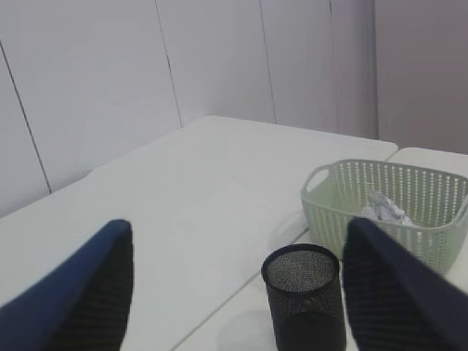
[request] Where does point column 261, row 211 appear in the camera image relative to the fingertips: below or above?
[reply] Above
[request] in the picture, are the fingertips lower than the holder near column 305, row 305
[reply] No
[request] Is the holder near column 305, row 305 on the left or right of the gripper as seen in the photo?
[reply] Right
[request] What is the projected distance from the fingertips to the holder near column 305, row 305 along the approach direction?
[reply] 0.278 m
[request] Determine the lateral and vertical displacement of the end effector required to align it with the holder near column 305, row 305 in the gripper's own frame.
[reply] Right by 0.073 m, then down by 0.260 m
